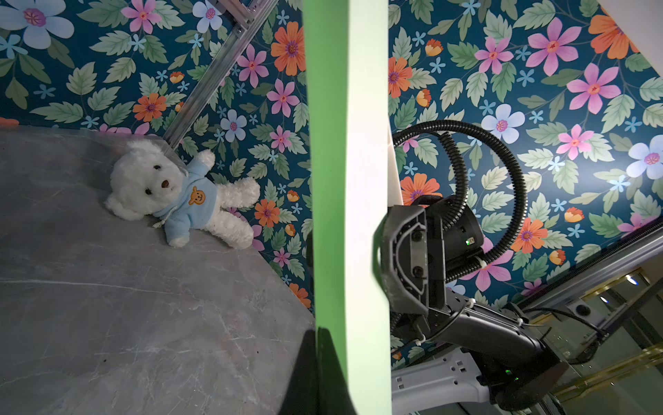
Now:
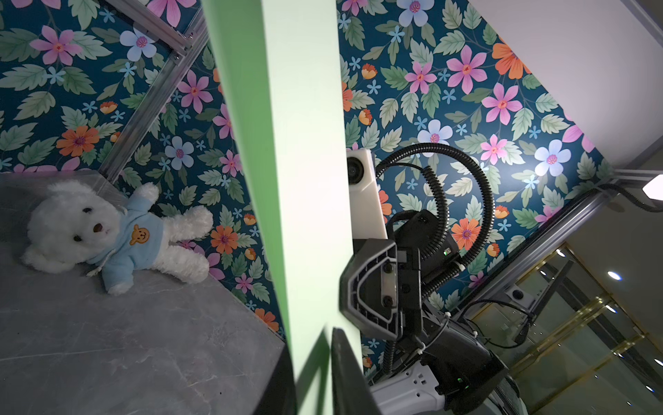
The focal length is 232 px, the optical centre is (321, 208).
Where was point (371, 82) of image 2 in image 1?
[435, 60]
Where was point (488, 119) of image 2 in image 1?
[572, 106]
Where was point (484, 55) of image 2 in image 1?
[578, 30]
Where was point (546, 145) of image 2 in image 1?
[646, 141]
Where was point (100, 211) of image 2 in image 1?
[167, 169]
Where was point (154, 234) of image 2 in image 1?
[209, 198]
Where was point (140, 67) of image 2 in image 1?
[206, 39]
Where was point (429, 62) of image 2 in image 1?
[506, 37]
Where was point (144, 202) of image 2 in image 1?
[202, 166]
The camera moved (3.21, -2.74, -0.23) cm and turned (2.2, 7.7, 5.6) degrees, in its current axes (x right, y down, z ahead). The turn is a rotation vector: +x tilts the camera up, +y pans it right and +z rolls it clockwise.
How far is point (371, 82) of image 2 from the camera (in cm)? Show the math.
Match in image 1: (435, 60)
Lens distortion: small, but non-square pixels can throw off triangulation
Depth: about 59.7 cm
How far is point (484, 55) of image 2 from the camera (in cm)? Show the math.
Match in image 1: (578, 30)
Lens distortion: small, but non-square pixels can throw off triangulation
Depth: about 56.4 cm
